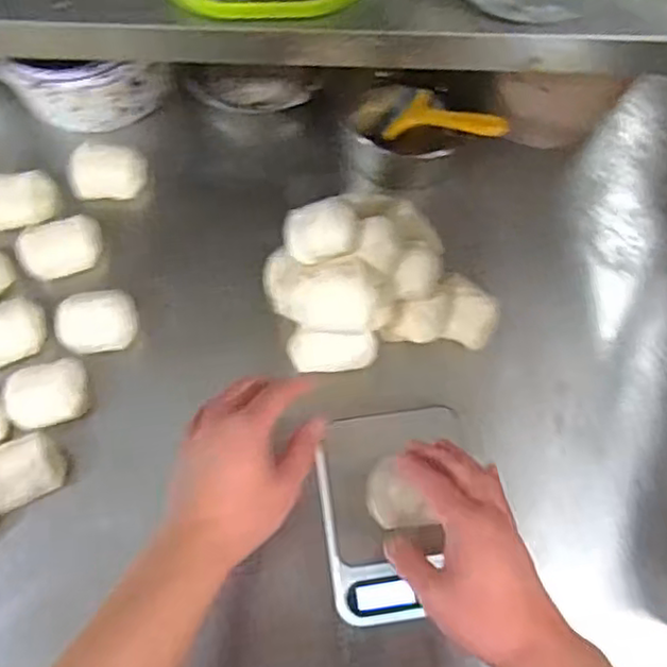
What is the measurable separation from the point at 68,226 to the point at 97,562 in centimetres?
32.2

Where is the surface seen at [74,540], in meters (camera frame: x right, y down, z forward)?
(-0.237, 0.188, 0.668)

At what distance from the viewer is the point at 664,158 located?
801 mm

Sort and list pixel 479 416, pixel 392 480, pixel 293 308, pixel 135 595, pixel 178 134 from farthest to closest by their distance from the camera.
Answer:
pixel 479 416
pixel 178 134
pixel 293 308
pixel 392 480
pixel 135 595

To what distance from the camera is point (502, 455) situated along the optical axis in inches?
40.46

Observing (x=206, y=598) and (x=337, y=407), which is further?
(x=337, y=407)

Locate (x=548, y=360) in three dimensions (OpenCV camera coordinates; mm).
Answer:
(306, 37, 1018)

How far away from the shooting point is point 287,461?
50.7 centimetres

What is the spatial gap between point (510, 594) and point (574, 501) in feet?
2.076

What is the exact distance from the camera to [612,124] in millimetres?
799

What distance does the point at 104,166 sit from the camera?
738 millimetres

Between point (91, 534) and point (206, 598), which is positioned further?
point (91, 534)

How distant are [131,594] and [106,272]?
442 mm

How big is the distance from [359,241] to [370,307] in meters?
0.061

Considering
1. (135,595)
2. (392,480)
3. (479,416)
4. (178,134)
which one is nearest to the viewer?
(135,595)

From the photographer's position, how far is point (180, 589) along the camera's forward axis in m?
0.428

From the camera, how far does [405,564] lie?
518mm

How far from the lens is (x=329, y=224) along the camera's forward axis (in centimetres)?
64.5

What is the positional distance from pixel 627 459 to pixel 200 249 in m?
0.682

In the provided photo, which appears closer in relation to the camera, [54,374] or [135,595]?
[135,595]

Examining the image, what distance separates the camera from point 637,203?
794mm

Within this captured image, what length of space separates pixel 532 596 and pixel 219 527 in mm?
208

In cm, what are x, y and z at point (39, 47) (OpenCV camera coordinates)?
(-27.6, -26.9, 64.7)
